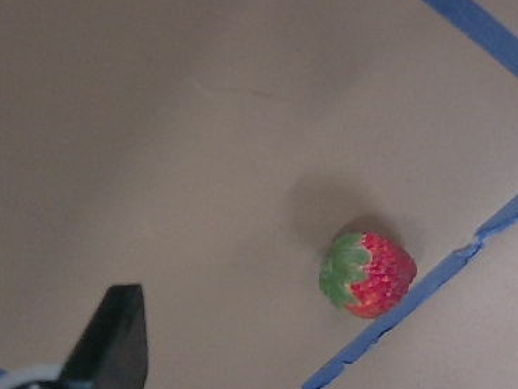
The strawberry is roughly 31 mm across.
